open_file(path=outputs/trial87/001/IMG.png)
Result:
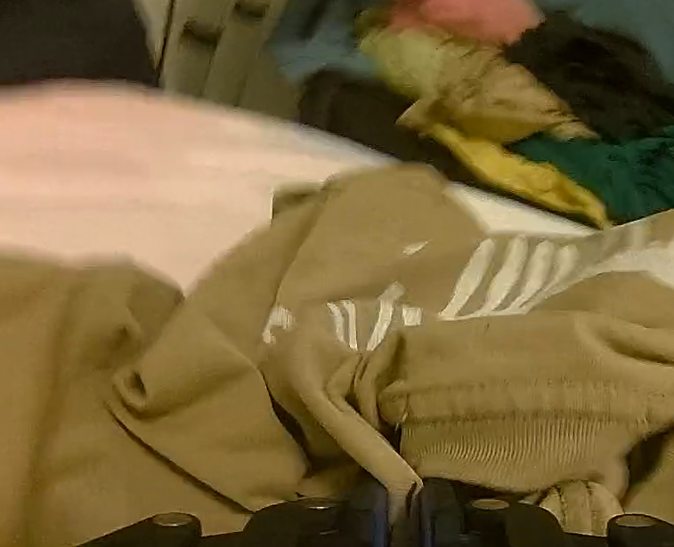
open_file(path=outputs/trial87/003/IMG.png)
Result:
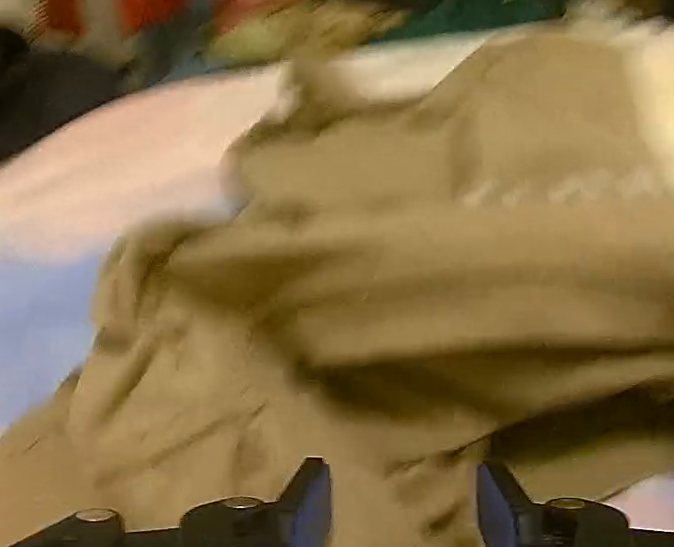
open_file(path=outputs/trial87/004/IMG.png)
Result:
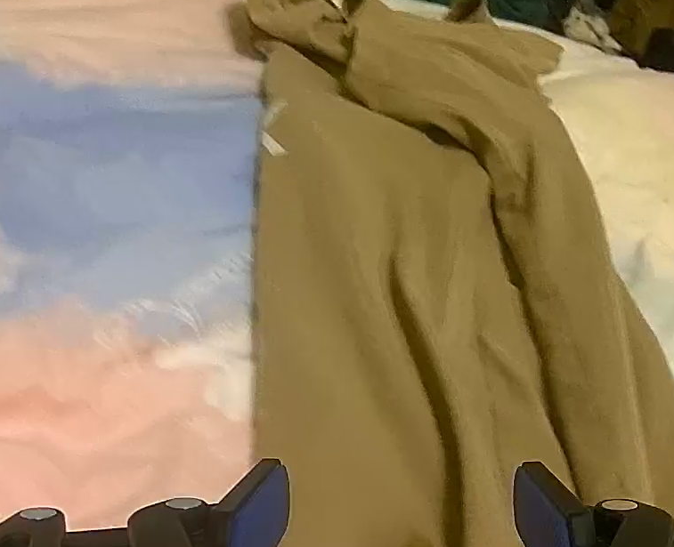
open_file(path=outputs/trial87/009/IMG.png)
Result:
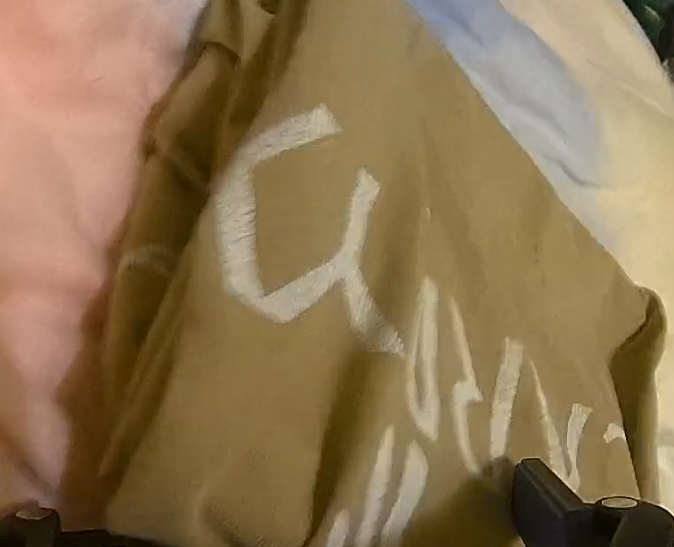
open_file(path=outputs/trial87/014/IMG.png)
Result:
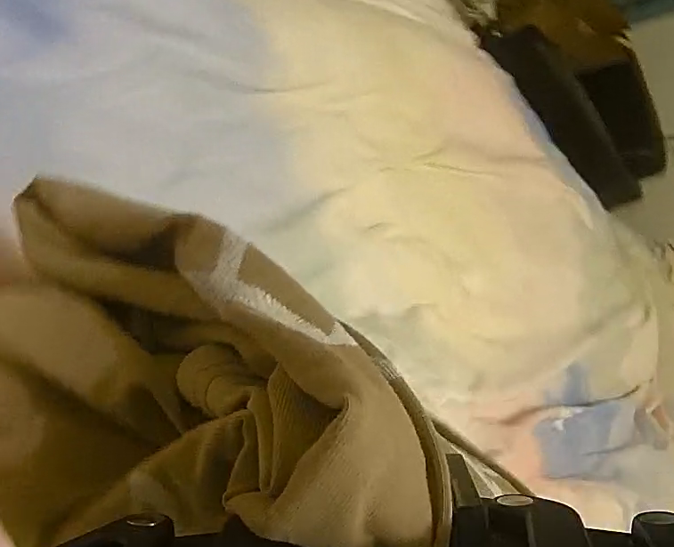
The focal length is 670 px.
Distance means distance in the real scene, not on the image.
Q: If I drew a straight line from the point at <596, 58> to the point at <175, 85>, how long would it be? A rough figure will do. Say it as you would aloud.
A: one hundred fifty-four centimetres
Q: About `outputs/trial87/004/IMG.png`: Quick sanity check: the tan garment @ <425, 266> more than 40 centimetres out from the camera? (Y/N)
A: N
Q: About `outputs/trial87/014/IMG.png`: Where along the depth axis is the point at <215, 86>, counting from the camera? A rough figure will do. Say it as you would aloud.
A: thirty-nine centimetres
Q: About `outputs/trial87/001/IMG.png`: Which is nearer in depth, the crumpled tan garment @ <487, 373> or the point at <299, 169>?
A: the crumpled tan garment @ <487, 373>
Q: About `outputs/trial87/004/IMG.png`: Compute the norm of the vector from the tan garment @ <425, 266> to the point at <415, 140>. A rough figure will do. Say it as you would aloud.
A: eleven centimetres
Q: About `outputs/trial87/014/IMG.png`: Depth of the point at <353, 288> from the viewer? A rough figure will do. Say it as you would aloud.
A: forty-seven centimetres
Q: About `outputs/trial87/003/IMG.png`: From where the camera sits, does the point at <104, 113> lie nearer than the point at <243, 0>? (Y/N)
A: Y
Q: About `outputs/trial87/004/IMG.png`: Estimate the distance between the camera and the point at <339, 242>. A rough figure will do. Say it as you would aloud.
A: thirty-one centimetres
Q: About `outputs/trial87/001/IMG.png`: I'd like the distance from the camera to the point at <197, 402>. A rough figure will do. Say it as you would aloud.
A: fifteen centimetres
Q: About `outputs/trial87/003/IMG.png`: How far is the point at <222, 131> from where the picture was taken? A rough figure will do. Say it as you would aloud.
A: forty-eight centimetres
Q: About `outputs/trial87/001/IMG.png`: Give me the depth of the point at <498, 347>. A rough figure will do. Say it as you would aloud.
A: fifteen centimetres
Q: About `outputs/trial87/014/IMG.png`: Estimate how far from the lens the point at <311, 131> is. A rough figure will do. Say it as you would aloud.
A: forty-seven centimetres
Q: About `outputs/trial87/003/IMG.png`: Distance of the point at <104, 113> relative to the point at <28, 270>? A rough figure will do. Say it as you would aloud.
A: twenty-three centimetres
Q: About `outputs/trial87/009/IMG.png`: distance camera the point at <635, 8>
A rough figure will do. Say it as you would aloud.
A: one hundred seven centimetres
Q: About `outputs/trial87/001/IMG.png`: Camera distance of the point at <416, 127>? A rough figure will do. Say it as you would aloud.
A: eighty-seven centimetres
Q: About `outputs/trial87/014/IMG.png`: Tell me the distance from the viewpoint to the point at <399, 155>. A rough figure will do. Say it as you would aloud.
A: fifty-seven centimetres
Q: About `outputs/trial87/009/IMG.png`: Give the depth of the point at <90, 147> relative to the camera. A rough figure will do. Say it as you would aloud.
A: fifteen centimetres
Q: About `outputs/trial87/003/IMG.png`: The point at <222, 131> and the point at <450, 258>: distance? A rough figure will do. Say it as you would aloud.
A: thirty-four centimetres
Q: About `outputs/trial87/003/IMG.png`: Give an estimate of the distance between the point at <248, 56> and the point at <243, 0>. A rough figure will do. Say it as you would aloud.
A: fourteen centimetres
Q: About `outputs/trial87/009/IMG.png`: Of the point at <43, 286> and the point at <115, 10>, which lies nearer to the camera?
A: the point at <43, 286>
